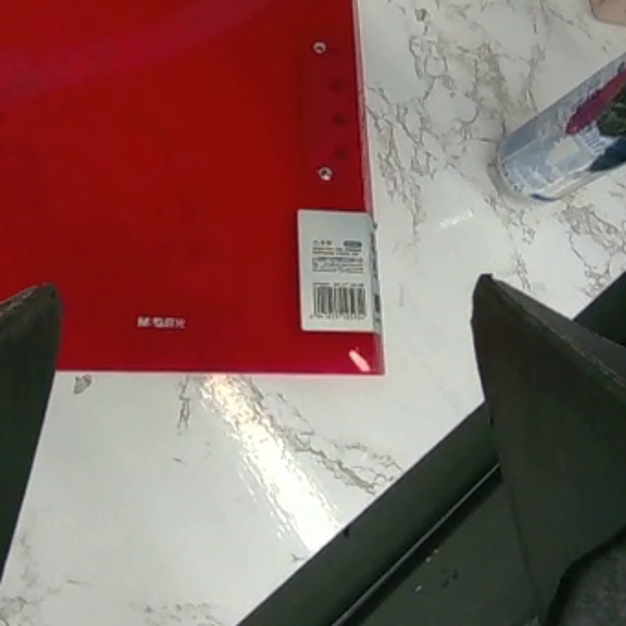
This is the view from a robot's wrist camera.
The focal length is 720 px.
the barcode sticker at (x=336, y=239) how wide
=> 4.5 cm
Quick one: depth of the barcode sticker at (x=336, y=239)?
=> 41.7 cm
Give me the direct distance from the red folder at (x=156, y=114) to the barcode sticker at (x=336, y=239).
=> 12.7 cm
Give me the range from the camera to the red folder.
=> 41.8 cm
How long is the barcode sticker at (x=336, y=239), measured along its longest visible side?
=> 7.0 cm
